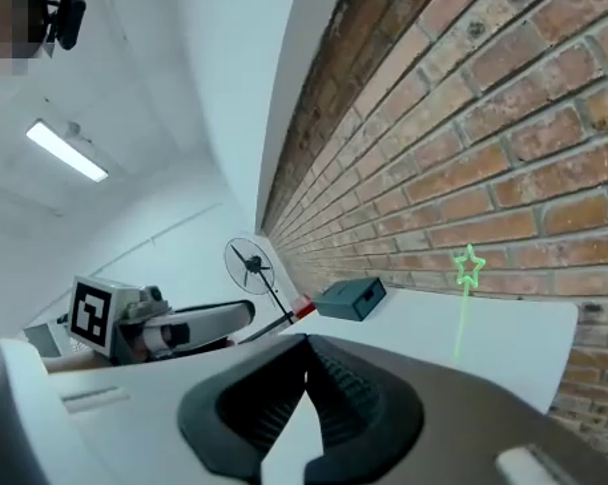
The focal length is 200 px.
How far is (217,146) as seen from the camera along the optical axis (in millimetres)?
2018

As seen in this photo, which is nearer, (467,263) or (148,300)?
(148,300)

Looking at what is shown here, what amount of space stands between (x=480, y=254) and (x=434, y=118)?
27.6 centimetres

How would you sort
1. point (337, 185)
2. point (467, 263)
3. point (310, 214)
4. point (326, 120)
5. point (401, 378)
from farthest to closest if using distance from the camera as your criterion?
point (310, 214)
point (337, 185)
point (326, 120)
point (467, 263)
point (401, 378)

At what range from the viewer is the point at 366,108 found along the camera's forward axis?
401 mm

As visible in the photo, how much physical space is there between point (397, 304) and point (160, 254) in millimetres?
3187

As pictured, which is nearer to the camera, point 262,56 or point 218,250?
point 262,56

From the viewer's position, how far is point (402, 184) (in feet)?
1.41

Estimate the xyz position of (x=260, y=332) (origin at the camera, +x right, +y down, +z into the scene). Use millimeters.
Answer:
(-648, 1336, 2798)

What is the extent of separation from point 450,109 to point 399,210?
0.875 ft

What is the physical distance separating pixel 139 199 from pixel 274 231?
2.38m

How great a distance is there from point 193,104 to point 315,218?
2.28 m

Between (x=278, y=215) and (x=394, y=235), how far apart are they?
121.2 cm

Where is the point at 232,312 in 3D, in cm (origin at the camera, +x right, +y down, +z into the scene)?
(-6.8, 6.7, 18.0)

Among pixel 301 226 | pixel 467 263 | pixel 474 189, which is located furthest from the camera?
pixel 301 226

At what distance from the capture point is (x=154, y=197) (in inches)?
105.49

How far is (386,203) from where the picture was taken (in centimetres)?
51.2

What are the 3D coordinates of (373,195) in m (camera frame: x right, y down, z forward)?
(0.195, -0.131, 0.540)

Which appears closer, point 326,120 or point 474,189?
point 474,189

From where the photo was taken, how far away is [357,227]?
69.7 cm

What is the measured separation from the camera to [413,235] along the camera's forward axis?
0.48 meters

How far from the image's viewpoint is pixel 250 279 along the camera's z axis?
8.132ft

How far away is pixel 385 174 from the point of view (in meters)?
0.46
